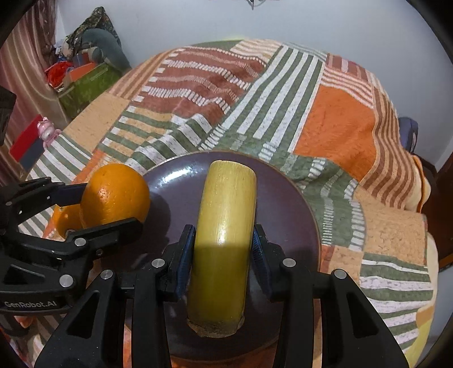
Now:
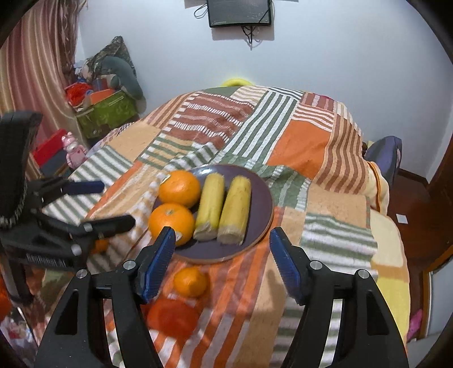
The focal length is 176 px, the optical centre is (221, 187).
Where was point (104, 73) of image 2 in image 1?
[84, 47]
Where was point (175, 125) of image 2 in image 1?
[149, 92]
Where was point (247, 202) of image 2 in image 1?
hidden
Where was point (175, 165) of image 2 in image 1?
[140, 157]
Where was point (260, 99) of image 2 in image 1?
[273, 55]
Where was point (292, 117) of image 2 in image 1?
[320, 81]
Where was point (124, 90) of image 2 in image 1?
[108, 62]
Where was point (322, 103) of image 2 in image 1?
[354, 70]
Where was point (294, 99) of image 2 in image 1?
[319, 59]
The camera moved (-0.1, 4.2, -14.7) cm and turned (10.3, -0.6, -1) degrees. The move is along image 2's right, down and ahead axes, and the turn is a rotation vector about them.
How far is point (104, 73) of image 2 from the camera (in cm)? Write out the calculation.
In image 1: (84, 47)
Lens distortion: too large to triangulate
Depth by eye ≈ 102.2 cm
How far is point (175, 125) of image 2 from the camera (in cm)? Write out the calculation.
In image 1: (149, 92)
Lens distortion: too large to triangulate
Depth by eye ≈ 44.2 cm
